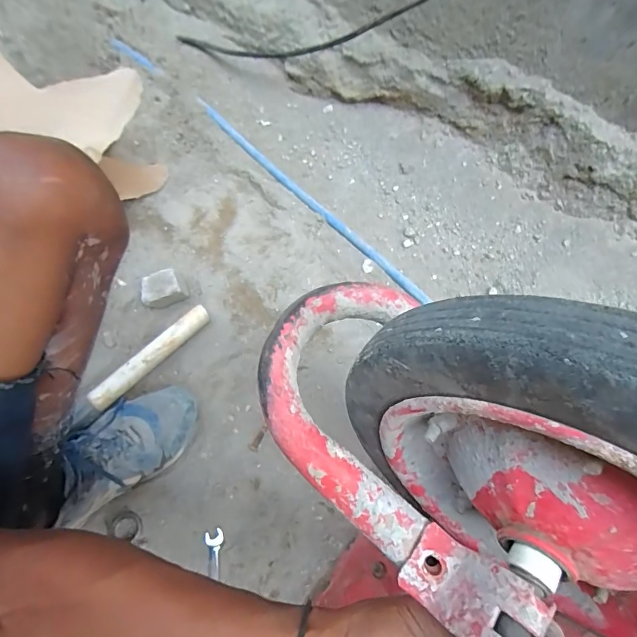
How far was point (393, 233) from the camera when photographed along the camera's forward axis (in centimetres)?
78.5

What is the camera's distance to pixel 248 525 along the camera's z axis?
541 millimetres

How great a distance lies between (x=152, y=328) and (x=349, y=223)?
15.83 inches

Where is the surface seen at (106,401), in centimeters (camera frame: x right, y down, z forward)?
(-29.6, 11.6, 56.9)

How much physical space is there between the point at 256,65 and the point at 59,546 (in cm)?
90.3

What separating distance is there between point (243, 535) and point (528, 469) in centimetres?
43.1

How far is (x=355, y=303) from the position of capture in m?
0.322

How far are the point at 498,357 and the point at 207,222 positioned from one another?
0.688 m

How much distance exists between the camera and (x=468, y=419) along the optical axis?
0.254 m

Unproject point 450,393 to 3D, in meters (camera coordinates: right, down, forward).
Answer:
(0.069, 0.039, 0.211)

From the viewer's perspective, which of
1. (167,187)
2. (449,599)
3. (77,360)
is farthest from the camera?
(167,187)

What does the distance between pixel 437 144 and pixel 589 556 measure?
73.4 centimetres

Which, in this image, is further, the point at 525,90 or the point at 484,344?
the point at 525,90

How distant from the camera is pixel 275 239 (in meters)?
0.750

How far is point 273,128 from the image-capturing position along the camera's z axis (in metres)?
0.864

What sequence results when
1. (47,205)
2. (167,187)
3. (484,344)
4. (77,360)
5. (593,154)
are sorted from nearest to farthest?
(484,344)
(47,205)
(77,360)
(593,154)
(167,187)

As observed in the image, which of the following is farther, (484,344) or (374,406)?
(374,406)

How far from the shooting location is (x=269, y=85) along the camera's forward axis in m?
0.869

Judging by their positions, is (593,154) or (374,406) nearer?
(374,406)

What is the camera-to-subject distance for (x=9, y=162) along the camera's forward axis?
0.855 feet

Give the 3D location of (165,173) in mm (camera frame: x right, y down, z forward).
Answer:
(-303, -286, 805)

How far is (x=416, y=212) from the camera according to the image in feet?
2.605

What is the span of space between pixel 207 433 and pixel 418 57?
2.371 feet
